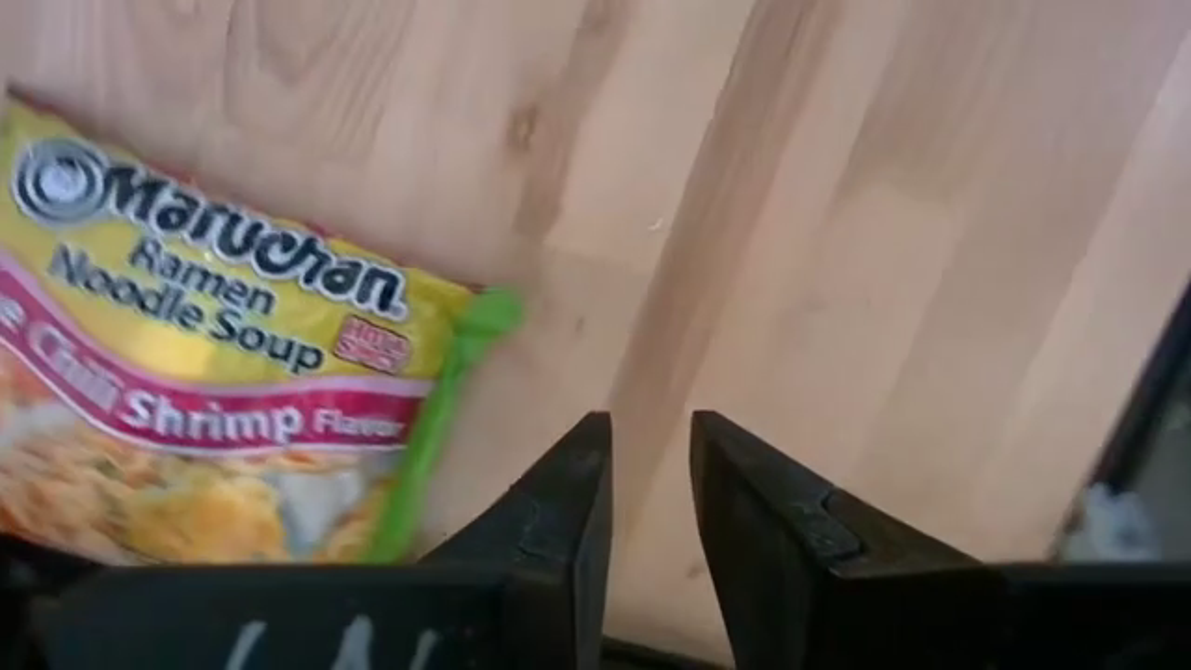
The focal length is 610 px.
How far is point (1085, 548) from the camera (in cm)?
21.8
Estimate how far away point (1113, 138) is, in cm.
20.1
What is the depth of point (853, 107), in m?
0.190
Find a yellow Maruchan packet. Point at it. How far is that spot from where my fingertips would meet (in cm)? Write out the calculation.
Where the fingertips would meet: at (656, 446), depth ≈ 11.0 cm
Yellow Maruchan packet: at (229, 352), depth ≈ 14.8 cm
Ahead = object depth - fingertip depth = 14.8 - 11.0 = 3.8 cm
Right of the fingertips ≈ -10.2 cm
Down from the fingertips ≈ -1.6 cm
Total distance = √(ahead² + right² + down²) = √(3.8² + (-10.2)² + (-1.6)²) = 11.0 cm
